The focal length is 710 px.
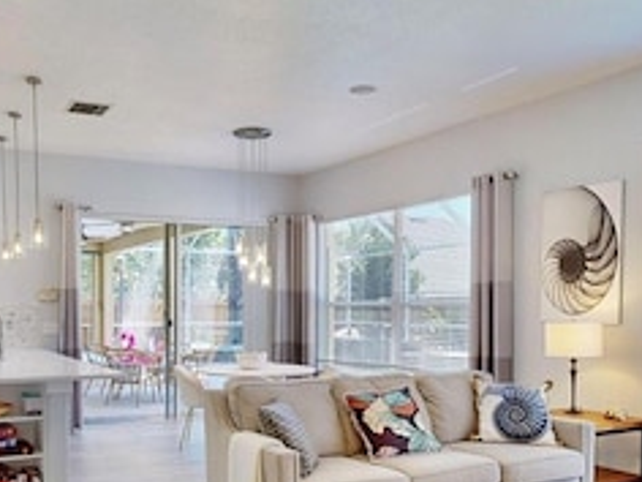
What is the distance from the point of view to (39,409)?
14.4 feet

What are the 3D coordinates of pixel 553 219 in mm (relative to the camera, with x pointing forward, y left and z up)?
(5706, -1692, 131)

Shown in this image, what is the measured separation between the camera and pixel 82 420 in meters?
7.19

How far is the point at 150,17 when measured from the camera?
3.93 meters

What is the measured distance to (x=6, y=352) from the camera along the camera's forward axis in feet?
19.9

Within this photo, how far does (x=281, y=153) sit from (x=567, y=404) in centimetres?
371

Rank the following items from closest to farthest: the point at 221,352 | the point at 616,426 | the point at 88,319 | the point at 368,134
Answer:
1. the point at 616,426
2. the point at 368,134
3. the point at 221,352
4. the point at 88,319

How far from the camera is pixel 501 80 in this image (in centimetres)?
541

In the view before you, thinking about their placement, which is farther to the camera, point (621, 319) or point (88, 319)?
point (88, 319)

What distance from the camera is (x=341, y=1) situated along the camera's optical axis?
389cm

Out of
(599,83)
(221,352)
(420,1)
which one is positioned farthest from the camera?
(221,352)

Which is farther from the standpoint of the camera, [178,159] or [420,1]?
[178,159]

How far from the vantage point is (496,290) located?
6002mm

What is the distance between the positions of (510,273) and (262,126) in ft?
7.97

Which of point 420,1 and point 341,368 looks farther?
point 341,368

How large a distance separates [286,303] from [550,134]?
3549 mm

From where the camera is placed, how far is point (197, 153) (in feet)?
24.2

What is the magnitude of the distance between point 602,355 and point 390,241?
2.68 m

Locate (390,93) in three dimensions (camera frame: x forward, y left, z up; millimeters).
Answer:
(5584, -465, 1074)

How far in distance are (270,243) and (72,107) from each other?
330cm

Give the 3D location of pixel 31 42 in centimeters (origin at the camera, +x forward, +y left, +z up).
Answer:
(416, 175, 118)

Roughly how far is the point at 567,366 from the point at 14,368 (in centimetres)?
406

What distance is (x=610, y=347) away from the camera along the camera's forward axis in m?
5.29
